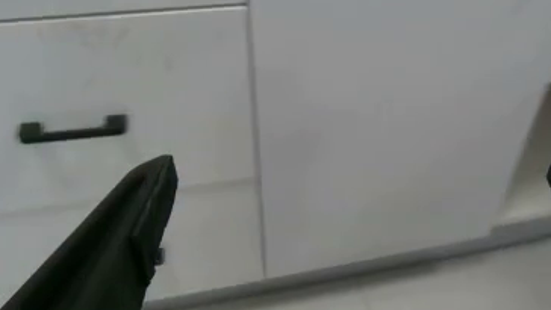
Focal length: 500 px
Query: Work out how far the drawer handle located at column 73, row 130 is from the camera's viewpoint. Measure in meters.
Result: The drawer handle located at column 73, row 130 sits about 0.523 meters away.
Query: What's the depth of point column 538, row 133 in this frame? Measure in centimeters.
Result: 97.4 centimeters.
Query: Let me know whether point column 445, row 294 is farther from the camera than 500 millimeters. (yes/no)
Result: Yes.
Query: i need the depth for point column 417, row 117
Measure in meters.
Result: Roughly 0.622 meters from the viewpoint.
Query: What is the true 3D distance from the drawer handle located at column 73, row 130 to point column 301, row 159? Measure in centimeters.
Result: ~25.6 centimeters
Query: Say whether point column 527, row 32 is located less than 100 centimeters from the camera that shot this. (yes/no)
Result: Yes.
